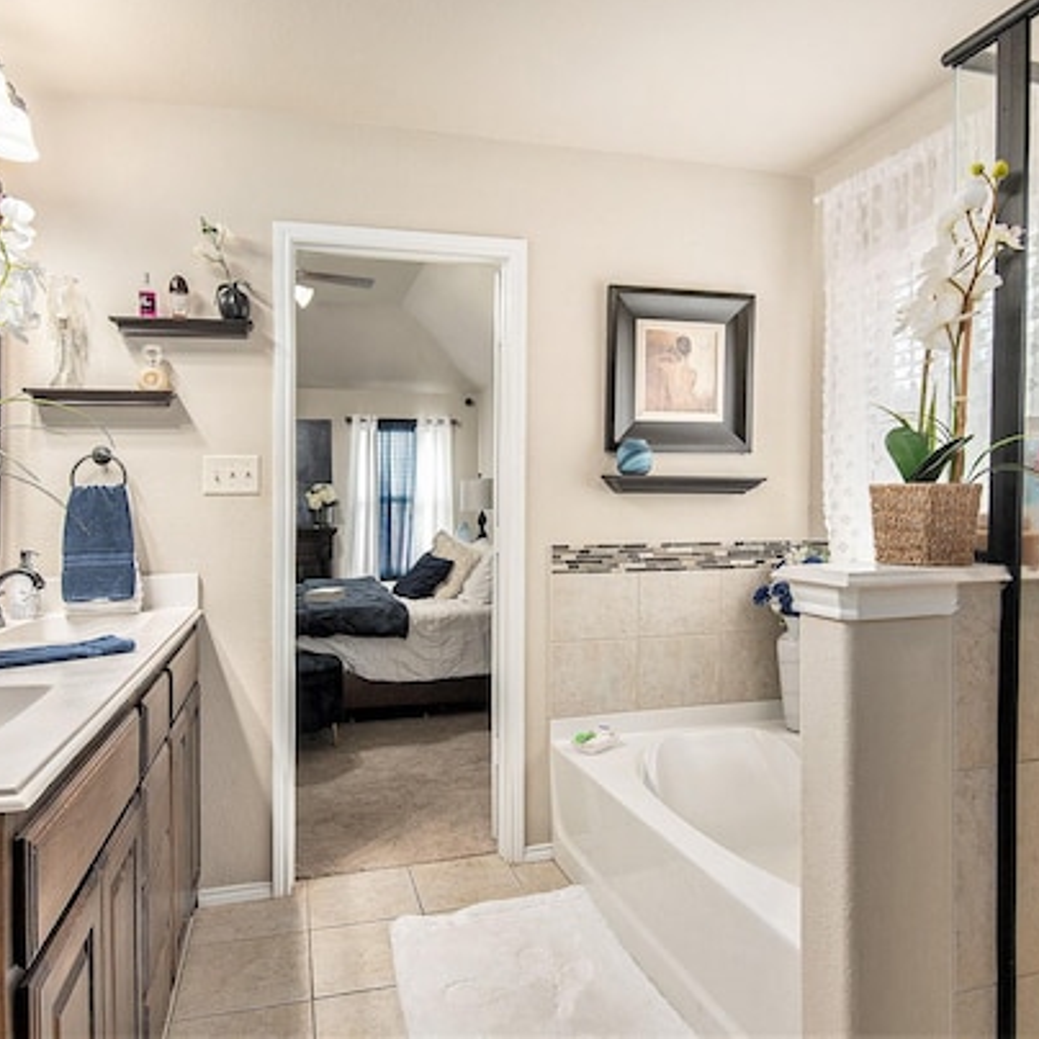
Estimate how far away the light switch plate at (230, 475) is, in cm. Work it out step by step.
Edge pixels: (201, 475), (260, 475)
Real size: about 18.4 cm
Apparent size = 260 - 201 = 59 px
Focal length: about 740 px
Depth = focal length * real size / apparent size = 740 * 18.4 / 59 = 230.8 cm
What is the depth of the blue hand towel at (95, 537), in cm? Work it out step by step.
Edge pixels: (96, 484), (100, 603)
Real size: about 33.8 cm
Apparent size = sqrt((100 - 96)^2 + (603 - 484)^2) = 119 px
Depth = focal length * real size / apparent size = 740 * 33.8 / 119 = 210.2 cm
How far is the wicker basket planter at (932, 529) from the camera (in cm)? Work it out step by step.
Edge pixels: (871, 524), (978, 524)
Real size: about 17.9 cm
Apparent size = 978 - 871 = 107 px
Depth = focal length * real size / apparent size = 740 * 17.9 / 107 = 123.8 cm
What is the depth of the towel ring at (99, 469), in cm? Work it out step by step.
Edge pixels: (69, 474), (128, 474)
Real size: about 17.7 cm
Apparent size = 128 - 69 = 59 px
Depth = focal length * real size / apparent size = 740 * 17.7 / 59 = 222.0 cm
